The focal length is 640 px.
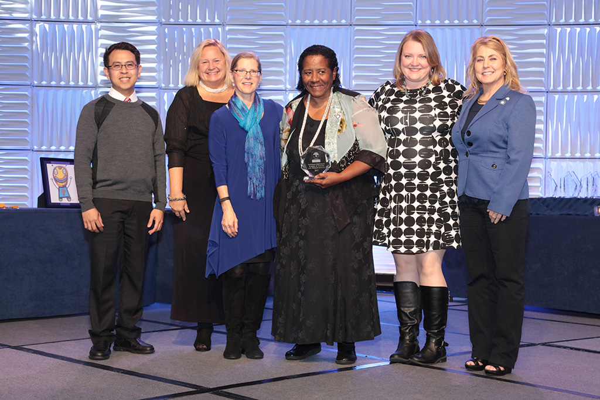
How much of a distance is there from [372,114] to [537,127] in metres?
4.54

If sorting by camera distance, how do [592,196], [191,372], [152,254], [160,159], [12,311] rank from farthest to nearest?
1. [592,196]
2. [152,254]
3. [12,311]
4. [160,159]
5. [191,372]

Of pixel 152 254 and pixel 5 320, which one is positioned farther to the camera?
pixel 152 254

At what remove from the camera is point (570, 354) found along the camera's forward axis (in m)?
3.54

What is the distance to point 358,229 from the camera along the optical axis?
316cm

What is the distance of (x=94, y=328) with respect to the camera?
337 cm

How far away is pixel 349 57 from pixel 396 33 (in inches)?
23.4

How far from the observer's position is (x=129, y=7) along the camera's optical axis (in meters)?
7.07

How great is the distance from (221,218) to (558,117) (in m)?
5.20

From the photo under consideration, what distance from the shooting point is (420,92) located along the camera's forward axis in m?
3.19

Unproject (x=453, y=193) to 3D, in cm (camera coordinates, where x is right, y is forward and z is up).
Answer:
(76, 316, 3)

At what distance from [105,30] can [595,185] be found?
5.56 m

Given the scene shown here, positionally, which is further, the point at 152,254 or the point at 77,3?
the point at 77,3

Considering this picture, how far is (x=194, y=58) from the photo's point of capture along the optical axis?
3604 millimetres

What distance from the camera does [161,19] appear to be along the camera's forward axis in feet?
23.3

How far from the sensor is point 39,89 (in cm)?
709

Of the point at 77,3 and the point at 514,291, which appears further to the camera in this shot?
the point at 77,3

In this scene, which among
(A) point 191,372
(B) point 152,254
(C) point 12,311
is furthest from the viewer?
(B) point 152,254

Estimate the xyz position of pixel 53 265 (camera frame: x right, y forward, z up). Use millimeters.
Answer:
(-1759, 4555, -468)

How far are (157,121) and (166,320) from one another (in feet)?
5.56

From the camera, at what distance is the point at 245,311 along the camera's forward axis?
3.35 metres

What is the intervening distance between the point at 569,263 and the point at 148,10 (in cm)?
505

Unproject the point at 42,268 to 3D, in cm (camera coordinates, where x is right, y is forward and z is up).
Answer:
(-182, 451, -48)
